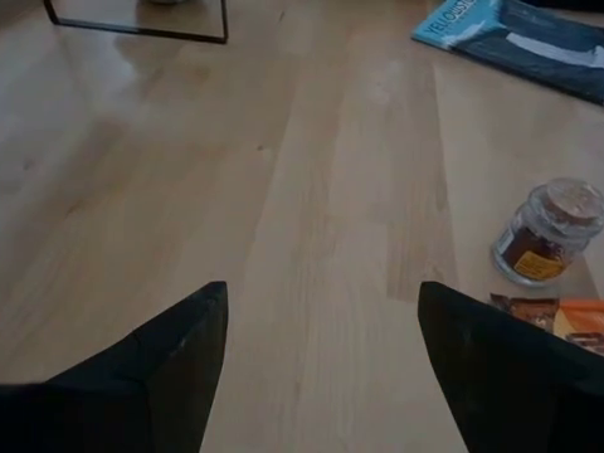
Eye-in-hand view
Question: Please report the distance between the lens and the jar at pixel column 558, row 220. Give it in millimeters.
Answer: ~211 millimeters

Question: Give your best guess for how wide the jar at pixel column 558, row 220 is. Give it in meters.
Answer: ~0.039 meters

